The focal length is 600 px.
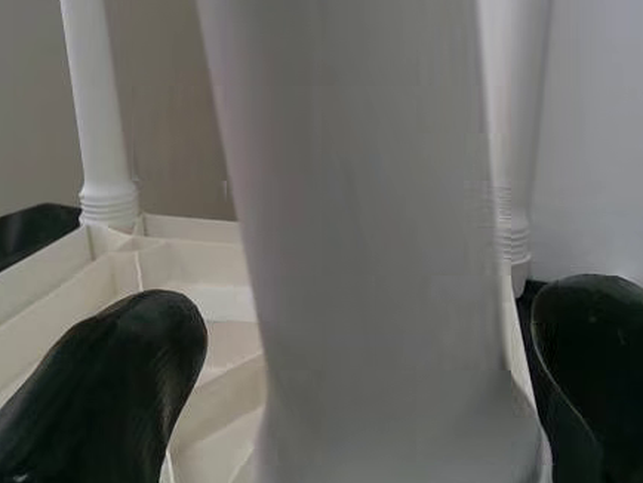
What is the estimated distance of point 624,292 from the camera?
3.29 inches

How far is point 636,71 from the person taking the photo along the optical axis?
40.4cm

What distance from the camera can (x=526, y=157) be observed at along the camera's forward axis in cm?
43.1

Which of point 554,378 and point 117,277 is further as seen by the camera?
point 117,277

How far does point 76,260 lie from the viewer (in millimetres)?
443

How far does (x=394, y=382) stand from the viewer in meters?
0.075

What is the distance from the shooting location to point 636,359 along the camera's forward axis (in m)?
0.073

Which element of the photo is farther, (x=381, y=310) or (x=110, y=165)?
(x=110, y=165)

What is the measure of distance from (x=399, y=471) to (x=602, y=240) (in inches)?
16.41

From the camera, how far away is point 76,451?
62 millimetres

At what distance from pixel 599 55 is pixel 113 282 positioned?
1.220 feet

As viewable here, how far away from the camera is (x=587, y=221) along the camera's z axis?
1.444 feet

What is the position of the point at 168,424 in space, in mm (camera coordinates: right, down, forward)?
(-20, 24, 79)

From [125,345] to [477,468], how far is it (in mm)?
45

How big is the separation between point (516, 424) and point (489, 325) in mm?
14

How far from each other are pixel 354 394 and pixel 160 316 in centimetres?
2.8

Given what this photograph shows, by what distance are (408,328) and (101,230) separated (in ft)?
1.438

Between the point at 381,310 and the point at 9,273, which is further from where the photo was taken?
the point at 9,273

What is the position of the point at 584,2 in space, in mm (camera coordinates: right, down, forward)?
(178, -162, 406)

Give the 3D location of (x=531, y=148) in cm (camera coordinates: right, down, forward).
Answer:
(15.0, -6.6, 43.0)

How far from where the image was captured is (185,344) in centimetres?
8.3
